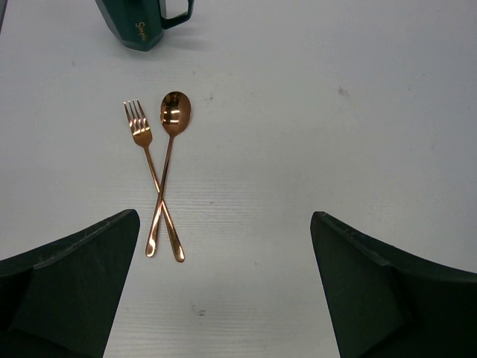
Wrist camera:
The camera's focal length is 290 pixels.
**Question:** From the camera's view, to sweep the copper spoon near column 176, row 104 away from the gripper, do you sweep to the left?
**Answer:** yes

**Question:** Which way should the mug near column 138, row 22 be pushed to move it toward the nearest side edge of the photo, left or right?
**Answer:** left

